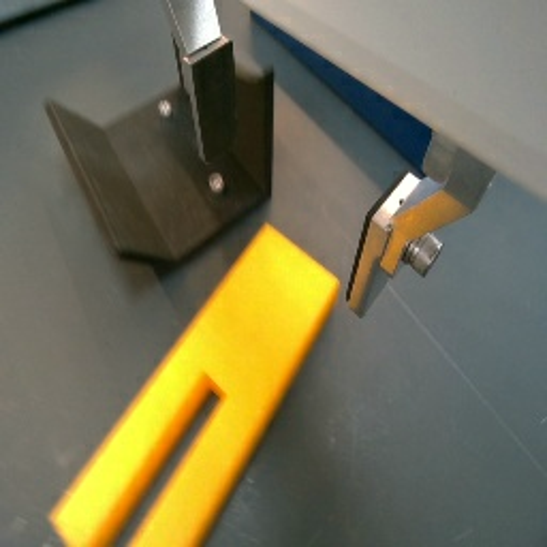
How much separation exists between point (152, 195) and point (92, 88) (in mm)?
125

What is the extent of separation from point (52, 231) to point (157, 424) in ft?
0.458

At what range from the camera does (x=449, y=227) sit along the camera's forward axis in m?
0.227

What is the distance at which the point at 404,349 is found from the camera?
0.190m

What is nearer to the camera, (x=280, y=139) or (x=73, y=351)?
(x=73, y=351)

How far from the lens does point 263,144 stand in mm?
204

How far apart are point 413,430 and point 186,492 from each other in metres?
0.115

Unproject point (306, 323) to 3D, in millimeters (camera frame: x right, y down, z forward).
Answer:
(21, 20, 175)

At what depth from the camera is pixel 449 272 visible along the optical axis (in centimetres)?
21.2

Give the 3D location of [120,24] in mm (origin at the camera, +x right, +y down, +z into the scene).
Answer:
(-147, -188, 332)

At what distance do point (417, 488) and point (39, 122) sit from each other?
0.329 m

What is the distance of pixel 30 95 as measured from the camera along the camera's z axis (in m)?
0.284

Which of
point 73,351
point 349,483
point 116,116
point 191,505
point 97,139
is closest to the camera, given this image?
point 191,505

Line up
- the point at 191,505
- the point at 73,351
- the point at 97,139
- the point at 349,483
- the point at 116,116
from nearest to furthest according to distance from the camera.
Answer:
1. the point at 191,505
2. the point at 349,483
3. the point at 73,351
4. the point at 97,139
5. the point at 116,116

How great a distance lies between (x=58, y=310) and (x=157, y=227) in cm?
6.9

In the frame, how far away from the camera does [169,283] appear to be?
20.8cm

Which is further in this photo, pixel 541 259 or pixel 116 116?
pixel 116 116

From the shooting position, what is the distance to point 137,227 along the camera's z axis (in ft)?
0.652

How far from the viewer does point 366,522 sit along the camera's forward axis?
155 millimetres

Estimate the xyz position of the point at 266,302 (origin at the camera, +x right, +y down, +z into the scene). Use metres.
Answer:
(-0.001, 0.012, 0.180)

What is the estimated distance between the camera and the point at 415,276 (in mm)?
211

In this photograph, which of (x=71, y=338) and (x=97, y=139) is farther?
(x=97, y=139)

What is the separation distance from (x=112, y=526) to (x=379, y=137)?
256 millimetres
